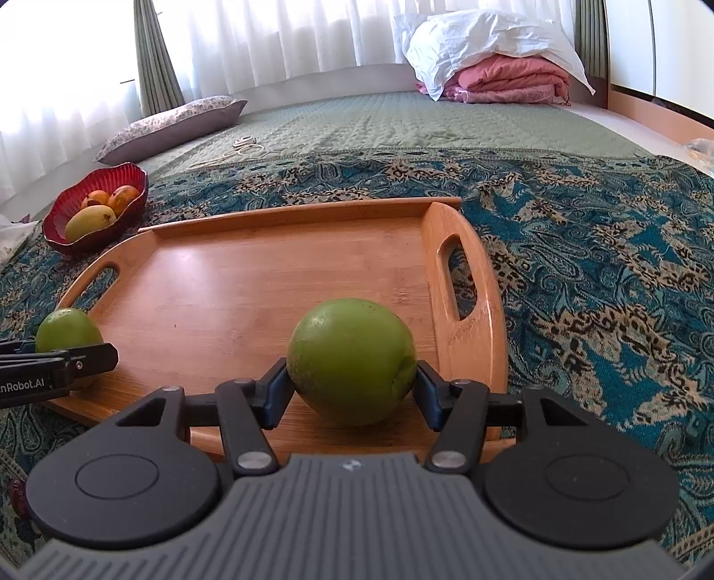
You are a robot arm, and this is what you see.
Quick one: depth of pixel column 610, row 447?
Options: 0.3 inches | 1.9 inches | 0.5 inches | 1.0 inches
1.9 inches
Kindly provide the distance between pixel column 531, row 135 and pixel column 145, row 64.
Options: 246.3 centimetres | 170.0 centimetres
170.0 centimetres
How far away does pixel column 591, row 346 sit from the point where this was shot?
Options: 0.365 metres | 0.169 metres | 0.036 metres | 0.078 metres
0.169 metres
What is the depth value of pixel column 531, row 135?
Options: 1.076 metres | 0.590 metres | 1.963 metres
0.590 metres
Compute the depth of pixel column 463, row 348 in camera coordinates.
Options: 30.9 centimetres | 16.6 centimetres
16.6 centimetres
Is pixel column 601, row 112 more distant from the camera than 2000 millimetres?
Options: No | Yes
No
